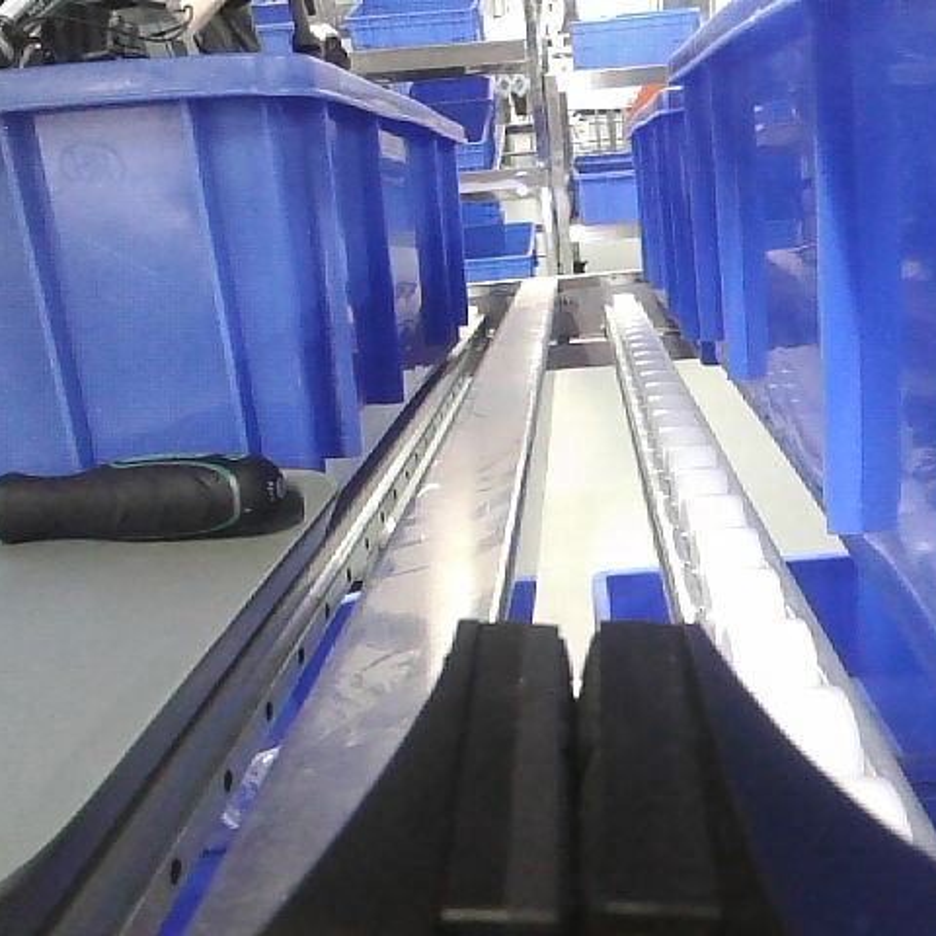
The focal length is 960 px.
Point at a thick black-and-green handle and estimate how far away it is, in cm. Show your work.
Position in the image: (139, 500)
Edges: (139, 460), (142, 542)
Apparent size = √((142 - 139)² + (542 - 460)²) = 82 px
Actual size ≈ 3.1 cm
Distance = focal length × actual size / apparent size = 960 × 3.1 / 82 = 36.3 cm
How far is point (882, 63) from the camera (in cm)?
23.3
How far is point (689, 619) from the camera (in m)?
0.295
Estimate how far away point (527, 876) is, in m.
0.067
